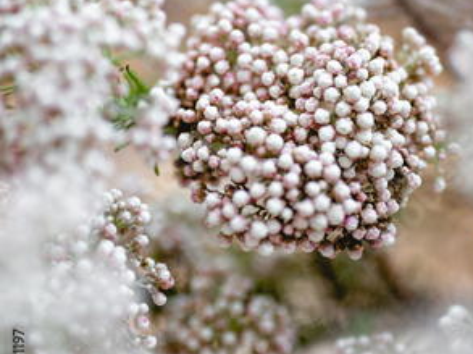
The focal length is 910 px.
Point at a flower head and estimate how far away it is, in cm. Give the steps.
Location: (304, 125)
Opposite edges: (178, 73), (420, 180)
Span in the image = √((420 - 178)² + (180 - 73)²) = 265 px
Real span ≈ 6.0 cm
Depth = focal length · real span / span in the image = 910 · 6.0 / 265 = 20.6 cm
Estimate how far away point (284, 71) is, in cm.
21.2
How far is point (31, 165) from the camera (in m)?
0.186
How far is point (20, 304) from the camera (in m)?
0.197
